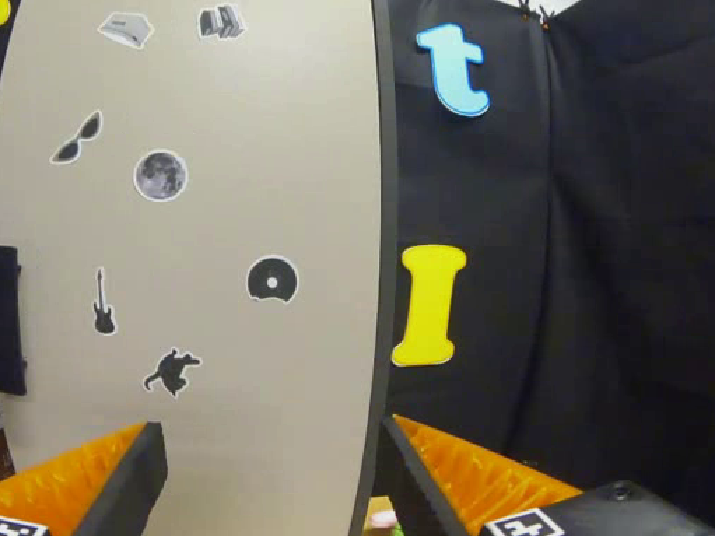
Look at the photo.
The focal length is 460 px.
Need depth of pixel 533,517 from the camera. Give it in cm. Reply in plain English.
Roughly 7.8 centimetres.
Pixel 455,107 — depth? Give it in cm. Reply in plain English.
Looks like 100.4 centimetres.
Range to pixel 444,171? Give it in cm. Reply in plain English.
Maybe 103.6 centimetres.
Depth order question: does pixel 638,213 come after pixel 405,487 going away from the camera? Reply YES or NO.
YES.
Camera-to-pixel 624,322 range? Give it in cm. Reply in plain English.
I'd estimate 92.3 centimetres.
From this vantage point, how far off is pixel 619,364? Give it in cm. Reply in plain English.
It's about 93.0 centimetres away.
